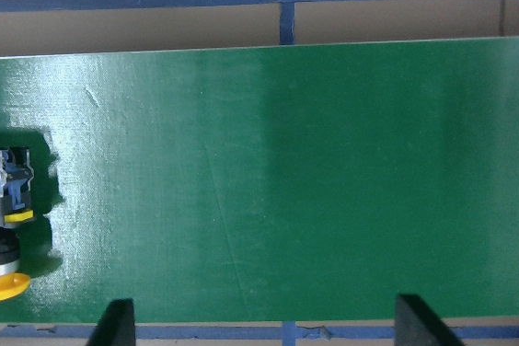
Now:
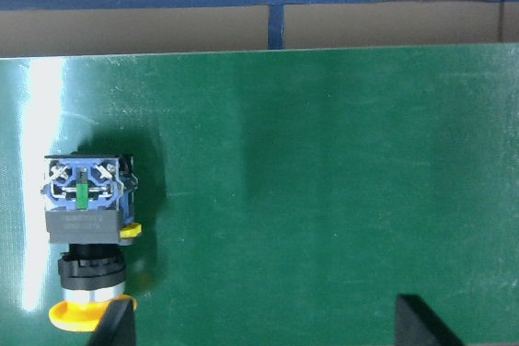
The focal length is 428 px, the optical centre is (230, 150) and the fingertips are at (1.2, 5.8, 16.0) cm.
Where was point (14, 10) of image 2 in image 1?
[41, 11]
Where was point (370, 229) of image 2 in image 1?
[378, 216]
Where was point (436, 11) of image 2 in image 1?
[440, 7]
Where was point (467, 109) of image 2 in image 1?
[471, 101]
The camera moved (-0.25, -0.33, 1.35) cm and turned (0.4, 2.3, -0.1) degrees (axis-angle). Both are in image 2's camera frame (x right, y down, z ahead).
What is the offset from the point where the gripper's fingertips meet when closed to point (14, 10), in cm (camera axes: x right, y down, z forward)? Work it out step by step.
Match in image 1: (41, 11)
Lens distortion: small
With the camera's turn undone = (41, 11) rotated by (-0.4, -2.3, 0.1) degrees = (21, 11)
Parallax in x = 21 − 14 = 7 px, too small to triangulate
Estimated depth ≈ 27.3 cm
Right of the camera = (x − centre x) × depth / focal length = (14 − 230) × 27.3 / 428 = -13.8 cm
Down from the camera = (y − centre y) × depth / focal length = (10 − 150) × 27.3 / 428 = -8.9 cm
Offset = (right, down, depth) − fingertips = (-13.8, -8.9, 27.3) − (1.2, 5.8, 16.0) = (-15.0, -14.7, 11.3) cm
Between the fingers? no
